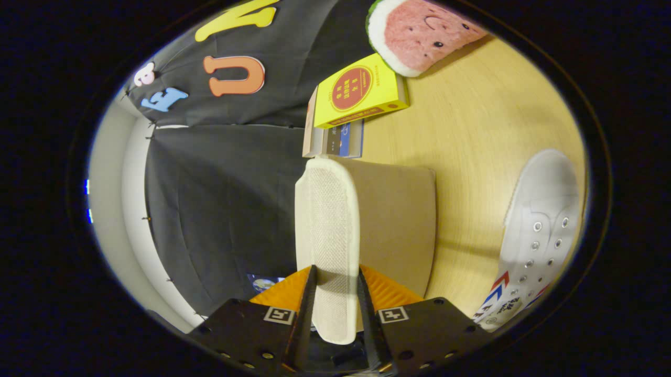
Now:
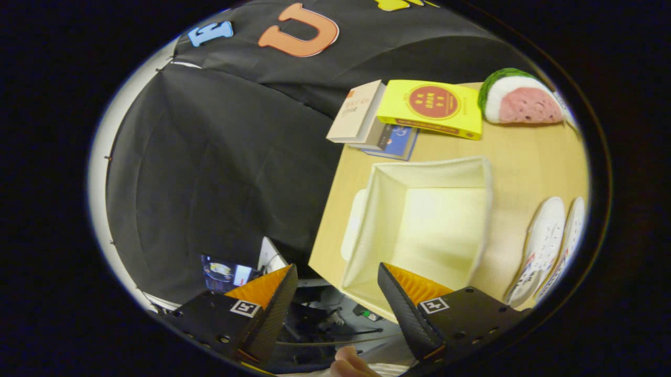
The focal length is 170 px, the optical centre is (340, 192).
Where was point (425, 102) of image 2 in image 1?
[343, 93]
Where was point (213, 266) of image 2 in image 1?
[257, 282]
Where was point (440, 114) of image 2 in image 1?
[357, 99]
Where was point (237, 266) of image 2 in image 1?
[278, 279]
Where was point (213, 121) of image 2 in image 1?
[222, 167]
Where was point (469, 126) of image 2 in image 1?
[386, 96]
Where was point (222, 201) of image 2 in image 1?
[254, 227]
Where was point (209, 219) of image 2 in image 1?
[248, 244]
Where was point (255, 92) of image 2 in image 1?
[245, 132]
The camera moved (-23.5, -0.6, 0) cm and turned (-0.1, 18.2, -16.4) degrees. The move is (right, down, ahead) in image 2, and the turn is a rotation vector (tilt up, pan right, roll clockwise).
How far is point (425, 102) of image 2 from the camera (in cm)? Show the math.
In image 1: (343, 93)
Lens distortion: too large to triangulate
Estimated depth ≈ 32.8 cm
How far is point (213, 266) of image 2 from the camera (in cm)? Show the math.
In image 1: (257, 282)
Lens distortion: too large to triangulate
Estimated depth ≈ 60.5 cm
